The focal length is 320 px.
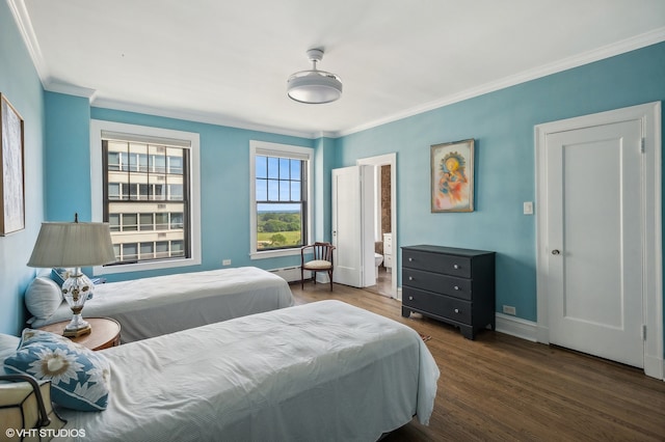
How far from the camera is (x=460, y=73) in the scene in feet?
10.8

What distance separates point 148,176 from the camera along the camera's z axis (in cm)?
445

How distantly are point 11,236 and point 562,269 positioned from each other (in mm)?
4379

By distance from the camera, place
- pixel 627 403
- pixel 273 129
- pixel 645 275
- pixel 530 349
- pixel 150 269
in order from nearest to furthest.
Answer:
pixel 627 403, pixel 645 275, pixel 530 349, pixel 150 269, pixel 273 129

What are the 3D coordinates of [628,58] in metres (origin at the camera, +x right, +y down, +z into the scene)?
(2.48, -1.36, 2.72)

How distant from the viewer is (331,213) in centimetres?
593

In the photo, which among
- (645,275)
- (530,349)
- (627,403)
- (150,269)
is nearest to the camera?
(627,403)

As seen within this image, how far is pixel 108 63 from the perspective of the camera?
3035mm

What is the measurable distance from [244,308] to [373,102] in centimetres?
294

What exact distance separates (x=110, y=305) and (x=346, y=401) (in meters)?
2.16

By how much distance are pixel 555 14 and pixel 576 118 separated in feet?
3.50

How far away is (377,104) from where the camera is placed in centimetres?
427

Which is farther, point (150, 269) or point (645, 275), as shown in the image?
point (150, 269)

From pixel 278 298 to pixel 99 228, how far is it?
6.14 ft

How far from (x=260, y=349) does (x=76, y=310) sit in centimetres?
132

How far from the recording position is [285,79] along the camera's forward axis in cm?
341

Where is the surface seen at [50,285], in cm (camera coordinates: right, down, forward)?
(-210, 48, 242)

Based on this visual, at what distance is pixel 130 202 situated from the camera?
432 cm

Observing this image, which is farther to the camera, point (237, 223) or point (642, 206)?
point (237, 223)

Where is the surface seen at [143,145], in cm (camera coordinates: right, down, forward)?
(-256, -102, 440)

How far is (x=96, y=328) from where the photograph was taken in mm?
2160

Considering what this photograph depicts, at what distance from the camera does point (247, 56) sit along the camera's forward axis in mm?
2883

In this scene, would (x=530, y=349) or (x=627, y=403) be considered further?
(x=530, y=349)
